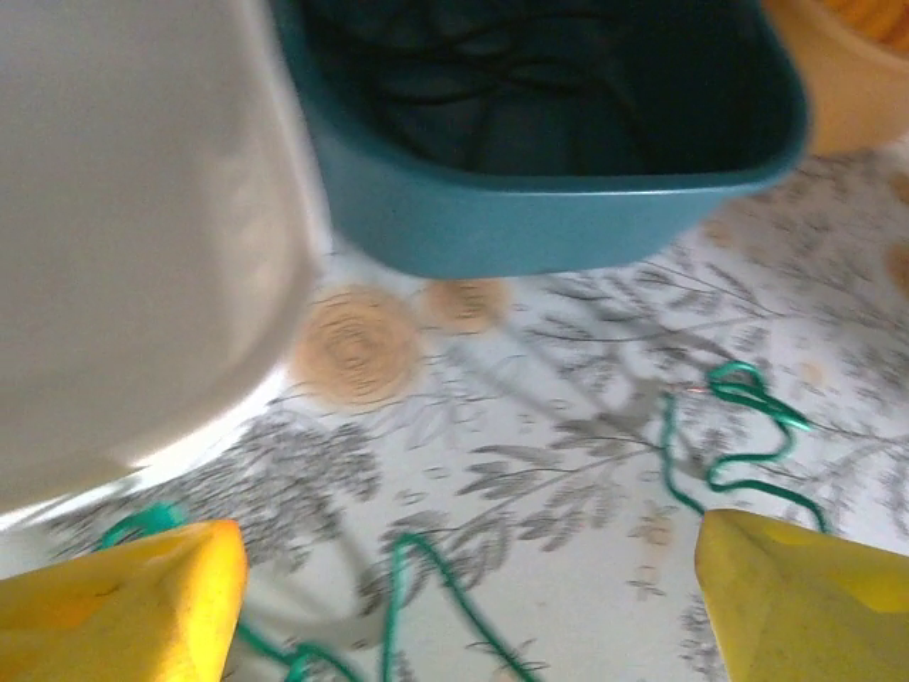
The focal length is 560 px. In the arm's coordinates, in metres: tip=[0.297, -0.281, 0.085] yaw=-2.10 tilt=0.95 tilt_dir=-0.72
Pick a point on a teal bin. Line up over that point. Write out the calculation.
Teal bin: at (568, 213)
Spot straight below the gripper: (408, 576)
Gap right in the image ≈ 0.030 m
Gap up in the image ≈ 0.084 m
Image right, in the arm's axes = (cos(yaw), sin(yaw)) = (cos(-2.10), sin(-2.10)) = (-0.505, -0.863)
Image up, in the arm's axes = (-sin(yaw), cos(yaw)) = (0.863, -0.505)
Move = gap right * image right + gap up * image up = 0.030 * (-0.505, -0.863) + 0.084 * (0.863, -0.505) = (0.057, -0.068) m
New position = tip + move = (0.297, -0.281) + (0.057, -0.068) = (0.354, -0.349) m
Length of the move = sqrt(0.057^2 + (-0.068)^2) = 0.089 m
Already lined up (within 0.02 m)? 0.089 >= 0.02, so no
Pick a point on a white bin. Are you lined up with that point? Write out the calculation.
White bin: at (128, 213)
Spot straight below the gripper: (408, 576)
Gap right in the image ≈ -0.093 m
Gap up in the image ≈ 0.103 m
Image right, in the arm's axes = (cos(yaw), sin(yaw)) = (cos(-2.10), sin(-2.10)) = (-0.505, -0.863)
Image up, in the arm's axes = (-sin(yaw), cos(yaw)) = (0.863, -0.505)
Move = gap right * image right + gap up * image up = -0.093 * (-0.505, -0.863) + 0.103 * (0.863, -0.505) = (0.136, 0.028) m
New position = tip + move = (0.297, -0.281) + (0.136, 0.028) = (0.433, -0.253) m
Length of the move = sqrt(0.136^2 + 0.028^2) = 0.139 m
Lined up (within 0.02 m)? 0.139 >= 0.02, so no
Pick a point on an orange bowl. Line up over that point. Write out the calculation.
Orange bowl: at (845, 71)
Spot straight below the gripper: (408, 576)
Gap right in the image ≈ 0.145 m
Gap up in the image ≈ 0.166 m
Image right, in the arm's axes = (cos(yaw), sin(yaw)) = (cos(-2.10), sin(-2.10)) = (-0.505, -0.863)
Image up, in the arm's axes = (-sin(yaw), cos(yaw)) = (0.863, -0.505)
Move = gap right * image right + gap up * image up = 0.145 * (-0.505, -0.863) + 0.166 * (0.863, -0.505) = (0.070, -0.209) m
New position = tip + move = (0.297, -0.281) + (0.070, -0.209) = (0.367, -0.490) m
Length of the move = sqrt(0.070^2 + (-0.209)^2) = 0.220 m
Already lined up (within 0.02 m)? 0.220 >= 0.02, so no
